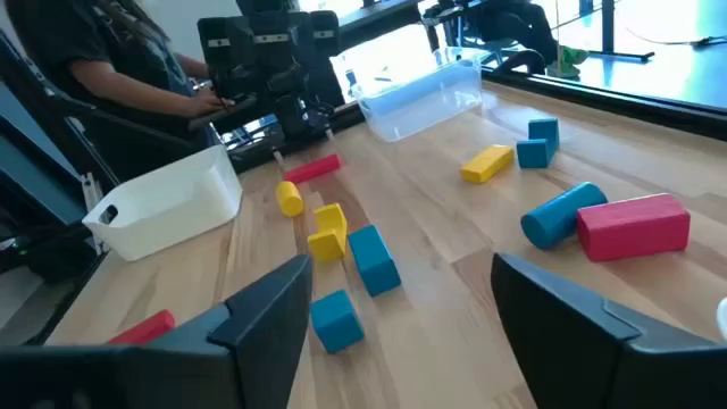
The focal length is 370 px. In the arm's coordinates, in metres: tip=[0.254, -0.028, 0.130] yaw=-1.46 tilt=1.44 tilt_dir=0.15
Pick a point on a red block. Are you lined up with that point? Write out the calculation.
Red block: at (632, 227)
Spot straight below the gripper: below the picture
Offset right in the picture ≈ 0.141 m
Offset up in the picture ≈ 0.129 m
Picture right, in the arm's axes = (cos(yaw), sin(yaw)) = (cos(-1.46), sin(-1.46)) = (0.111, -0.994)
Picture up, in the arm's axes = (-sin(yaw), cos(yaw)) = (0.994, 0.111)
Move = offset right × picture right + offset up × picture up = 0.141 × (0.111, -0.994) + 0.129 × (0.994, 0.111) = (0.144, -0.126) m
New position = tip + move = (0.254, -0.028) + (0.144, -0.126) = (0.398, -0.154) m
Length of the move = √(0.144² + (-0.126)²) = 0.191 m
Lined up (within 0.02 m)? 0.191 ≥ 0.02, so no
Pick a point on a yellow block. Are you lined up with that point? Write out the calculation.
Yellow block: at (495, 157)
Spot straight below the gripper: below the picture
Offset right in the picture ≈ 0.099 m
Offset up in the picture ≈ 0.309 m
Picture right, in the arm's axes = (cos(yaw), sin(yaw)) = (cos(-1.46), sin(-1.46)) = (0.111, -0.994)
Picture up, in the arm's axes = (-sin(yaw), cos(yaw)) = (0.994, 0.111)
Move = offset right × picture right + offset up × picture up = 0.099 × (0.111, -0.994) + 0.309 × (0.994, 0.111) = (0.318, -0.064) m
New position = tip + move = (0.254, -0.028) + (0.318, -0.064) = (0.572, -0.092) m
Length of the move = √(0.318² + (-0.064)²) = 0.324 m
Lined up (within 0.02 m)? 0.324 ≥ 0.02, so no
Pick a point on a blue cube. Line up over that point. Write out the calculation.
Blue cube: at (336, 327)
Spot straight below the gripper: below the picture
Offset right in the picture ≈ -0.078 m
Offset up in the picture ≈ 0.110 m
Picture right, in the arm's axes = (cos(yaw), sin(yaw)) = (cos(-1.46), sin(-1.46)) = (0.111, -0.994)
Picture up, in the arm's axes = (-sin(yaw), cos(yaw)) = (0.994, 0.111)
Move = offset right × picture right + offset up × picture up = -0.078 × (0.111, -0.994) + 0.110 × (0.994, 0.111) = (0.101, 0.090) m
New position = tip + move = (0.254, -0.028) + (0.101, 0.090) = (0.355, 0.062) m
Length of the move = √(0.101² + 0.090²) = 0.135 m
Lined up before moving (within 0.02 m)? 0.135 ≥ 0.02, so no
